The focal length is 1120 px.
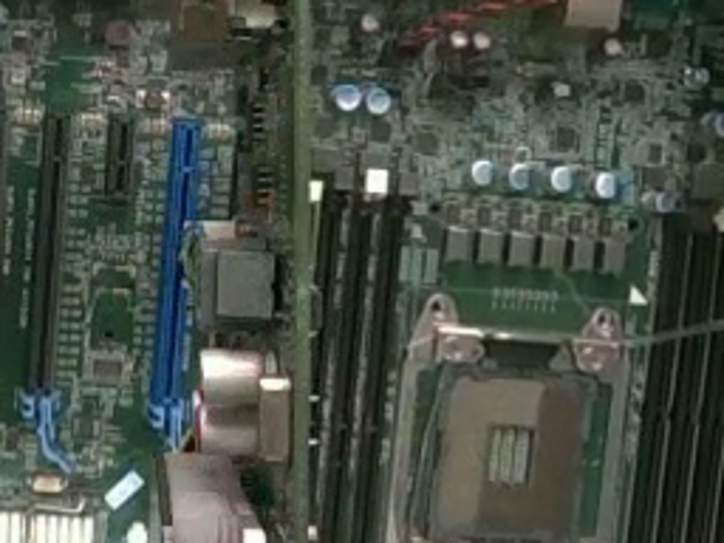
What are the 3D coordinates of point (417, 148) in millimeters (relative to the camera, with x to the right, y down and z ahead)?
(17, -40, 372)

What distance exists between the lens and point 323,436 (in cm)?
37.0

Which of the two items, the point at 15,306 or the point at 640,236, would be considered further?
the point at 640,236

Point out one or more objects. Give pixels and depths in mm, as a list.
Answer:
- motherboard [66, 323]: 350 mm
- empty CPU socket [504, 451]: 385 mm

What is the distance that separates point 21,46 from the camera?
341mm

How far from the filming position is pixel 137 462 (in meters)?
0.358

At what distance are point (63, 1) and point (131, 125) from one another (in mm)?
45

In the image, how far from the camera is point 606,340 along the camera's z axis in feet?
1.281

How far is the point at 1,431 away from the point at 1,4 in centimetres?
13.7

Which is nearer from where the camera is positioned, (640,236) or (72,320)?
(72,320)

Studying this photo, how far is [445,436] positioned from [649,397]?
7.0cm

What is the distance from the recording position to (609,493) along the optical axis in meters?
0.394

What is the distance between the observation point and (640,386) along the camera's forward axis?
15.52 inches

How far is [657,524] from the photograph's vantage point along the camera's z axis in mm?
398

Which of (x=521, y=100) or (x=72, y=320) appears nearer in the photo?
(x=72, y=320)

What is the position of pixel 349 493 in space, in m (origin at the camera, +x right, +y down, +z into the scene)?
(-0.005, 0.073, 0.373)

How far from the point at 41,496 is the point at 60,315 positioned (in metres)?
0.060

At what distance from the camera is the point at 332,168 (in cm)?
36.5
